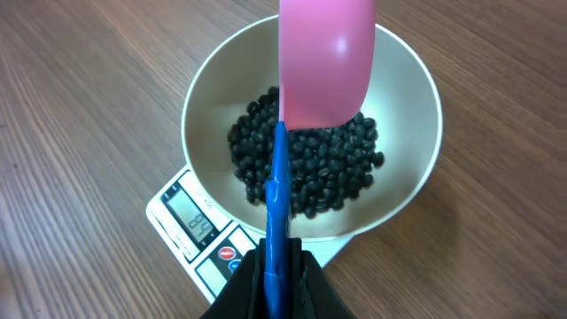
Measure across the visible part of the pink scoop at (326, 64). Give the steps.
Actual size ≈ 3.6 cm
Edges: (279, 64), (371, 64)
Size in the image = 371 - 279 = 92 px
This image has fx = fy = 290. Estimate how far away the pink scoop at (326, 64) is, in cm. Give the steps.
Depth = focal length × actual size / size in the image = 290 × 3.6 / 92 = 11.3 cm
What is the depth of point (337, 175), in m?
0.23
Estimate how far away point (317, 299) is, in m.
0.06
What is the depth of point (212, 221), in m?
0.25
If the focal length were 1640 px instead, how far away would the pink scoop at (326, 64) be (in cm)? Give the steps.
Depth = focal length × actual size / size in the image = 1640 × 3.6 / 92 = 64.2 cm
